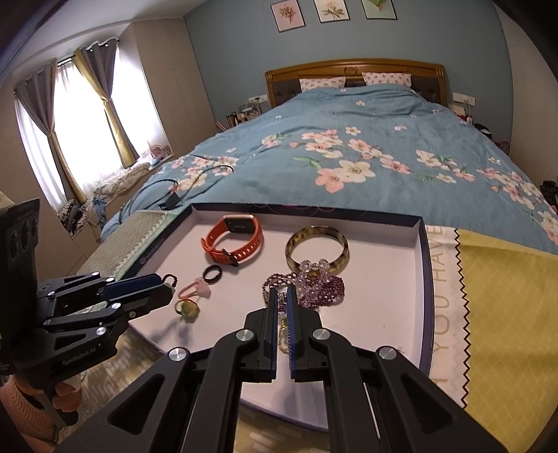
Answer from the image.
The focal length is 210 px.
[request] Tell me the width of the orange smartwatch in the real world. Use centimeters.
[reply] 6.6 cm
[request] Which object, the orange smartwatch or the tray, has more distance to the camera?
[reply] the orange smartwatch
